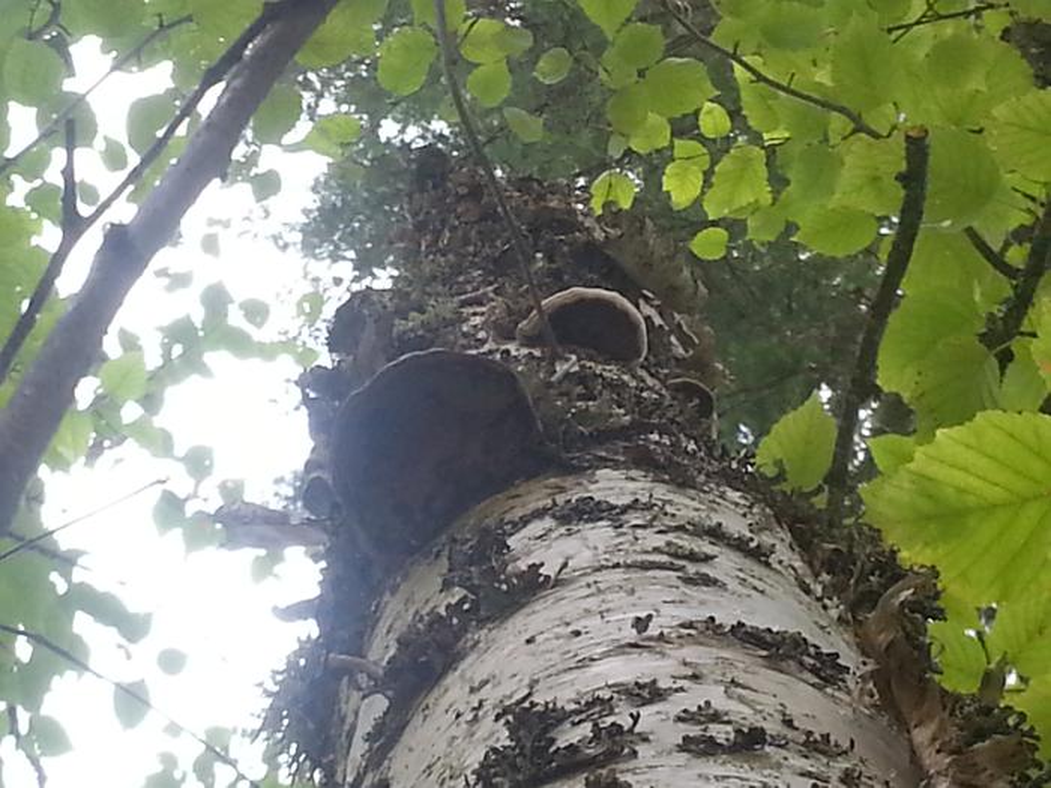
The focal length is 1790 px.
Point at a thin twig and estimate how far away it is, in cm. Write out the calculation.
Location: (880, 315)
Edge pixels: (829, 520), (925, 129)
Span in the image = sqrt((925 - 829)^2 + (520 - 129)^2) = 403 px
Real span ≈ 26.9 cm
Distance = focal length * real span / span in the image = 1790 * 26.9 / 403 = 119.5 cm
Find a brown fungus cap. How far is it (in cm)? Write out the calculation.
Location: (431, 446)
Edge pixels: (346, 508), (518, 381)
Span in the image = sqrt((518 - 346)^2 + (508 - 381)^2) = 214 px
Real span ≈ 14.0 cm
Distance = focal length * real span / span in the image = 1790 * 14.0 / 214 = 117.1 cm
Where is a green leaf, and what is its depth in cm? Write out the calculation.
Location: (799, 446)
Edge pixels: (782, 485), (820, 398)
Span in the image = sqrt((820 - 782)^2 + (485 - 398)^2) = 95 px
Real span ≈ 6.6 cm
Distance = focal length * real span / span in the image = 1790 * 6.6 / 95 = 124.4 cm
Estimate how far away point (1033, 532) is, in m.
0.79
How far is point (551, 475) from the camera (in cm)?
118.5
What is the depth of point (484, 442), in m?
1.19
